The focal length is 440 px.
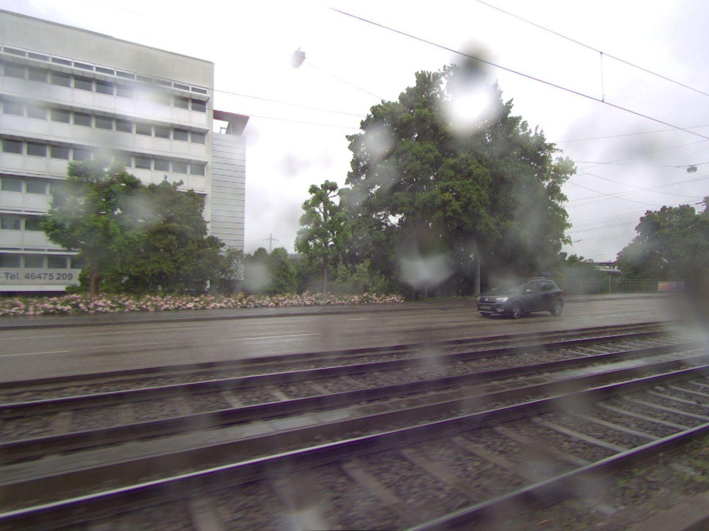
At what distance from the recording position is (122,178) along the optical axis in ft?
63.3

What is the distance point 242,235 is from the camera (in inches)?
2669

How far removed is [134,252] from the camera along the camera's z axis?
32.8 meters

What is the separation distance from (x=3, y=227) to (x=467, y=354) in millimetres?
46908

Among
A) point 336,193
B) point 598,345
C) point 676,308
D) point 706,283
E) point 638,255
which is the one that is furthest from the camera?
point 638,255

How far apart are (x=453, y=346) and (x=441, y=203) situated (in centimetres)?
1655

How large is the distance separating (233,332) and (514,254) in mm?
25538

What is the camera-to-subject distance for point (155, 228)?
32.7m

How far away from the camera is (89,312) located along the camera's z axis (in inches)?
710

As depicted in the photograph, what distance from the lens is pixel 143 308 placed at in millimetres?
18777

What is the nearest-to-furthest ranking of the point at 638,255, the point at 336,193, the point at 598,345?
the point at 598,345
the point at 336,193
the point at 638,255

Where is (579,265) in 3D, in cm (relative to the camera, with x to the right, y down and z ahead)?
(2076, 1, 4002)

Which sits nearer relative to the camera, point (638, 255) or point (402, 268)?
point (402, 268)

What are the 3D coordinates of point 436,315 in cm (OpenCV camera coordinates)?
(321, 188, 1713)

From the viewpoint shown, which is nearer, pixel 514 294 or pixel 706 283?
pixel 514 294

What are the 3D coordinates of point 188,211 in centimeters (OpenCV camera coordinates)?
(-1281, -399, 3373)

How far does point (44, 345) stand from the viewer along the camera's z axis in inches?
377

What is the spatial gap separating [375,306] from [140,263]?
17989 mm

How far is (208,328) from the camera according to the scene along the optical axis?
1258 centimetres

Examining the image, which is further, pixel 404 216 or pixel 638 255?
pixel 638 255

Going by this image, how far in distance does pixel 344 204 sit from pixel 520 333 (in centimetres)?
1513

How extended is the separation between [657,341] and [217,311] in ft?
47.8

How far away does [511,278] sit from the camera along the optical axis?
33.6m
